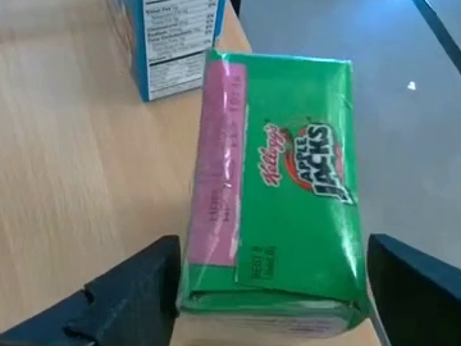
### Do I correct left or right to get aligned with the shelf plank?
Left

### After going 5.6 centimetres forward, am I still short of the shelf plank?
Yes

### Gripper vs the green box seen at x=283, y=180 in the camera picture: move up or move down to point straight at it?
Up

